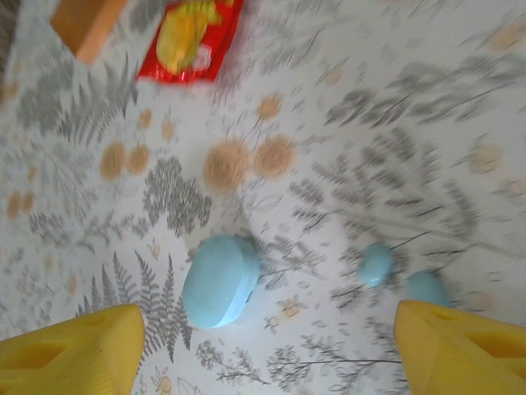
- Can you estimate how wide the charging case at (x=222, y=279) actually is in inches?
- 1.7 in
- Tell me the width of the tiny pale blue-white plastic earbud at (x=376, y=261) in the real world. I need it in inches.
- 0.5 in
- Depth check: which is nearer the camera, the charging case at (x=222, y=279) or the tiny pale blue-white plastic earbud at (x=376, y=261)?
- the tiny pale blue-white plastic earbud
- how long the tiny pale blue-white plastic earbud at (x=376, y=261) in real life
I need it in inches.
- 0.9 in
